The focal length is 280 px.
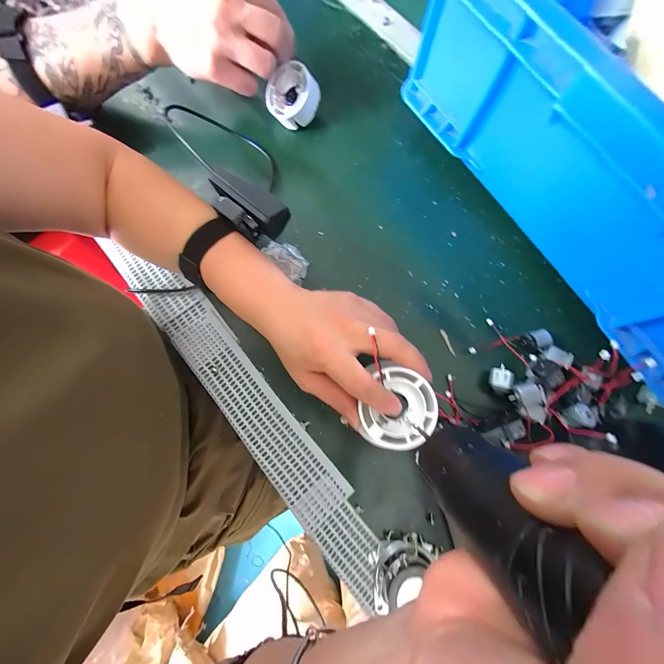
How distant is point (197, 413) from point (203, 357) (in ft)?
0.225

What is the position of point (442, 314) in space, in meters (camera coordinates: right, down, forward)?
(0.115, -0.018, 0.293)

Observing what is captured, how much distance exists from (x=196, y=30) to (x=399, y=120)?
0.677 ft

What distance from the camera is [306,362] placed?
0.640 ft

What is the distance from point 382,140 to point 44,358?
0.364 metres

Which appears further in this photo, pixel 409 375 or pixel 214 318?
pixel 214 318

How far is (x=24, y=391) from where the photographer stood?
137 millimetres

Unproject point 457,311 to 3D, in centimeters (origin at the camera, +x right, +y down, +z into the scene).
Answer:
(13.0, -2.2, 29.3)

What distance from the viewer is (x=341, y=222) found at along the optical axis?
1.056 feet

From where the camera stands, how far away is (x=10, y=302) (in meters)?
0.145

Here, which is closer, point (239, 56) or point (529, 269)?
point (239, 56)

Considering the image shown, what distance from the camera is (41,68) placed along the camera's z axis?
0.856 ft

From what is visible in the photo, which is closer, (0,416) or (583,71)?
(0,416)

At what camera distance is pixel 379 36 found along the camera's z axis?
1.159 feet

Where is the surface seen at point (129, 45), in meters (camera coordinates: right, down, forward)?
(-0.184, -0.261, 0.256)

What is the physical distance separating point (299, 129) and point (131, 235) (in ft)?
0.722

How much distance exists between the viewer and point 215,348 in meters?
0.285

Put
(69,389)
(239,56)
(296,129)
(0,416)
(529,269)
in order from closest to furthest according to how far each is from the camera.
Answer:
(0,416) → (69,389) → (239,56) → (529,269) → (296,129)

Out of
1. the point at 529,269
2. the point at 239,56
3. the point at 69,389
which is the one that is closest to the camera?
the point at 69,389

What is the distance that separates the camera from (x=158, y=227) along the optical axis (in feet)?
0.804

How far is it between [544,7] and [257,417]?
1.177 ft

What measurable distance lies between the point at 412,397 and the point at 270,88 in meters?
0.359

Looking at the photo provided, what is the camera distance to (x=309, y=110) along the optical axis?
1.038 feet
